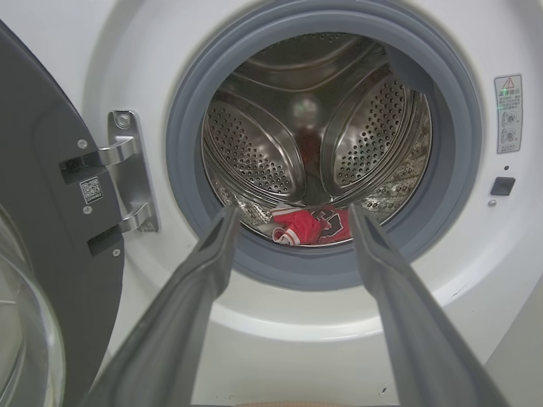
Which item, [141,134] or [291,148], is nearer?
[141,134]

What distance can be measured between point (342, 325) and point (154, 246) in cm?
29.1

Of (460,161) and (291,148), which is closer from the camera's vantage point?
(460,161)

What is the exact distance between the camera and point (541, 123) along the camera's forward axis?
0.824ft

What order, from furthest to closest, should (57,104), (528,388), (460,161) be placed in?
(528,388) > (460,161) > (57,104)

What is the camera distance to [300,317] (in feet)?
1.375

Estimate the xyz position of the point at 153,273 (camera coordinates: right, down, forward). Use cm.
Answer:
(-15.2, 9.1, 37.7)

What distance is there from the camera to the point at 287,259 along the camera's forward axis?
0.411m

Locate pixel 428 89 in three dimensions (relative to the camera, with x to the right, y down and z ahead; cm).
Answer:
(17.3, -12.6, 28.7)

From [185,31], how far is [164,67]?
0.039 m

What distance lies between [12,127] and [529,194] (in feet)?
1.591

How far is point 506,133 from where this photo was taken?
26.5 cm

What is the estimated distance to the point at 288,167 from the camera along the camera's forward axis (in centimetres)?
71.9

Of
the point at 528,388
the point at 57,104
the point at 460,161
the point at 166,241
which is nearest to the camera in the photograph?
the point at 57,104

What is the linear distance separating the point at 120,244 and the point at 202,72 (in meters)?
0.193

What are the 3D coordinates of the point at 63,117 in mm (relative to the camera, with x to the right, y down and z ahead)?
(-163, -67, 227)

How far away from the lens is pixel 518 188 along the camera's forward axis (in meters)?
0.291

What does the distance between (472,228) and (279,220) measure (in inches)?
10.69

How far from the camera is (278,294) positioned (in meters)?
0.402

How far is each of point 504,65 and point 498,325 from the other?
37.1 cm

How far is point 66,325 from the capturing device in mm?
267

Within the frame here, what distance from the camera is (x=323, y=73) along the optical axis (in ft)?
1.966

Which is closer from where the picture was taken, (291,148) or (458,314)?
(458,314)
